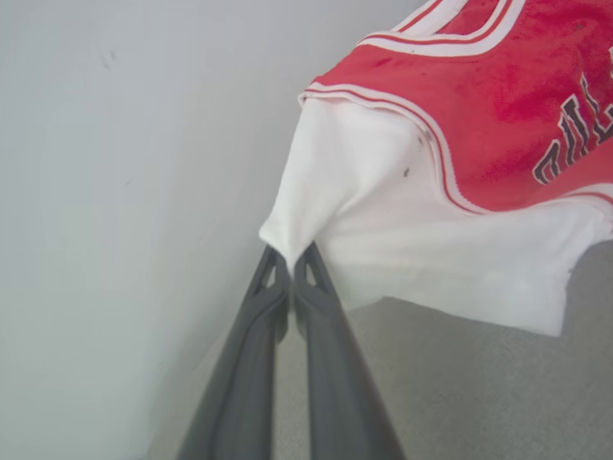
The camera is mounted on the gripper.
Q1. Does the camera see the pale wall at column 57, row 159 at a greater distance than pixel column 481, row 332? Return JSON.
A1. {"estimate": true}

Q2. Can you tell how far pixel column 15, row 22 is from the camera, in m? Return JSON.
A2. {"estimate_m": 0.256}

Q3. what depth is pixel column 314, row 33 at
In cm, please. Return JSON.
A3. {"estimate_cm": 42.6}

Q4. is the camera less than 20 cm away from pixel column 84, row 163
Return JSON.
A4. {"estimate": false}

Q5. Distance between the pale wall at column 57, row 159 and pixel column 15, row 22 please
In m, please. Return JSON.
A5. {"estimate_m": 0.134}

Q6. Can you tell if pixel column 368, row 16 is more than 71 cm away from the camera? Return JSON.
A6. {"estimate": false}

